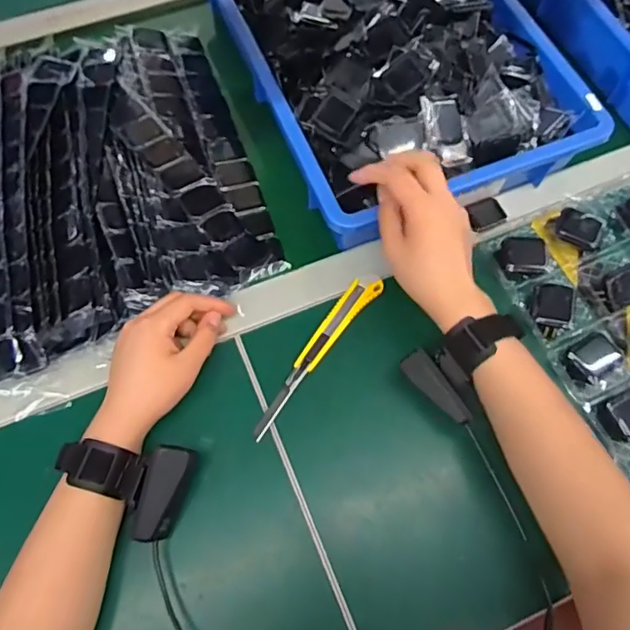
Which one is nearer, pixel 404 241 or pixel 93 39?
pixel 404 241

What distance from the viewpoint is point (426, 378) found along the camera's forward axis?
0.438m

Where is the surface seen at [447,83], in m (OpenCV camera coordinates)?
(0.120, -0.210, 0.483)

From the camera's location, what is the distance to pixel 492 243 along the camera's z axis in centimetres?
51.9

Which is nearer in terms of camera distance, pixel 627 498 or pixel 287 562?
pixel 627 498

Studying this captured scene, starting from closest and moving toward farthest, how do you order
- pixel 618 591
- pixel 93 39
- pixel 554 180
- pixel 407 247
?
pixel 618 591 → pixel 407 247 → pixel 554 180 → pixel 93 39

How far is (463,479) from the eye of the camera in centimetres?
46.6

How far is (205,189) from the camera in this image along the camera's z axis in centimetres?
53.2

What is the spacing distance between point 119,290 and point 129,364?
0.286ft

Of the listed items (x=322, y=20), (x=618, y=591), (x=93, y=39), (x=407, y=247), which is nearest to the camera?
(x=618, y=591)

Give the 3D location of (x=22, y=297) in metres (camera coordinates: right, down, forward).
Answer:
(-0.248, -0.015, 0.452)

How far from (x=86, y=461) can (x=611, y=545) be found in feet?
1.185

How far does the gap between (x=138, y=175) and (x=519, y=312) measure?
0.385 m

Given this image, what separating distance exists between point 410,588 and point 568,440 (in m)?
0.208

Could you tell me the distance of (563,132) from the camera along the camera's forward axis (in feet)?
1.626

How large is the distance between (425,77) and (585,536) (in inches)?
15.12

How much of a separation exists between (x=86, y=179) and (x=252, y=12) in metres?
0.256

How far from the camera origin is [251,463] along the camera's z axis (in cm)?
54.5

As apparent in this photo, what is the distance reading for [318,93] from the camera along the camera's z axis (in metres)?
0.498

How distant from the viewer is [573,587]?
352mm

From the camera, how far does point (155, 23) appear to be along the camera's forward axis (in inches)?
25.13

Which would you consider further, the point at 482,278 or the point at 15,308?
the point at 482,278

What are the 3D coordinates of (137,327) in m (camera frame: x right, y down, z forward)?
(-0.142, 0.010, 0.426)
